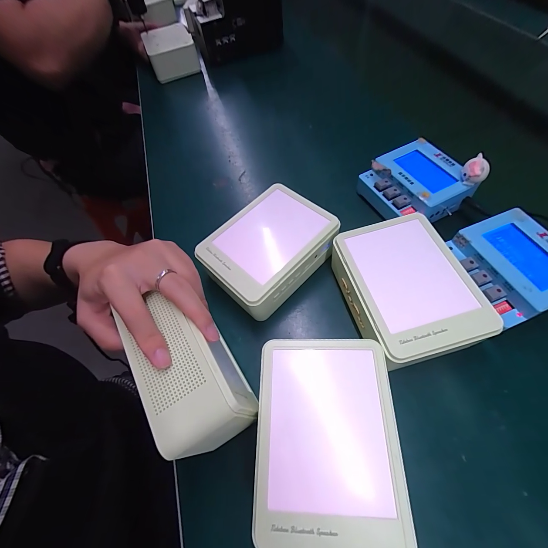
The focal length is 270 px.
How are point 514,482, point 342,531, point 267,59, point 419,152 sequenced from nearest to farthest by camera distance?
point 342,531 → point 514,482 → point 419,152 → point 267,59

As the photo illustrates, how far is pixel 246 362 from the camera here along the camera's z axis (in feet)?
0.921

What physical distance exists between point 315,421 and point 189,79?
0.732m

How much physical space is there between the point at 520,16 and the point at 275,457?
1.175m

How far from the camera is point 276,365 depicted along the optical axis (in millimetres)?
232

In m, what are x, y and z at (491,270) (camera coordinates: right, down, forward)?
(0.214, -0.003, 0.264)

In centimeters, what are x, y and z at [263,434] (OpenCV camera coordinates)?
(-0.8, 12.6, 21.0)

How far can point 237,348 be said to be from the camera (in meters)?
0.291

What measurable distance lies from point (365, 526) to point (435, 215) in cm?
31.2

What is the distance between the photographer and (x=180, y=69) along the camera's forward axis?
0.589m

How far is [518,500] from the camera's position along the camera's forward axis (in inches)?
8.21

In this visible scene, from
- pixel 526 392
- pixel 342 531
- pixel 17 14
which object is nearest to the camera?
pixel 342 531

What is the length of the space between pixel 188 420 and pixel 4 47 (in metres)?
0.662

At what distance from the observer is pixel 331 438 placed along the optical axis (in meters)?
0.208

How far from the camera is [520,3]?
725 mm

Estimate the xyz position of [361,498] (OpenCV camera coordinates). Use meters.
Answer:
(0.059, 0.153, 0.183)

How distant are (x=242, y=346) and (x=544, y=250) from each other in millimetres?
318

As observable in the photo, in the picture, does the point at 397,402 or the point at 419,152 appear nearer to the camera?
the point at 397,402

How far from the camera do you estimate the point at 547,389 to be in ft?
0.809

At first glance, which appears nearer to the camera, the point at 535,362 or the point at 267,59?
the point at 535,362

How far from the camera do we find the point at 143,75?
2.043 ft

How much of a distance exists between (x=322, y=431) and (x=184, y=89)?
2.446ft

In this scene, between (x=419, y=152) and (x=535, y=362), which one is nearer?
(x=535, y=362)
